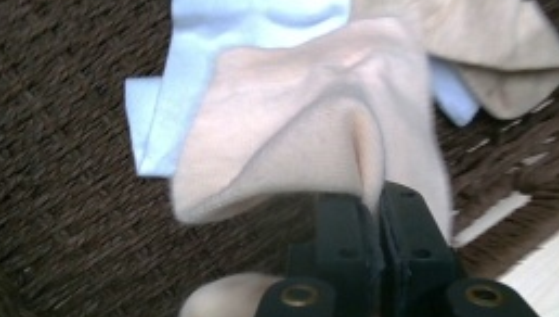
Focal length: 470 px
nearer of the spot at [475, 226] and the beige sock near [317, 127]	The beige sock near [317, 127]
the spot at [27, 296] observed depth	0.24 m
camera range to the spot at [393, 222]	0.09 m
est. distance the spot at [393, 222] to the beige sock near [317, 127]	0.04 m
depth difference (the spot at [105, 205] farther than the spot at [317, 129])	0.12 m
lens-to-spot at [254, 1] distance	0.24 m
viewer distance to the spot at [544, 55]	0.24 m
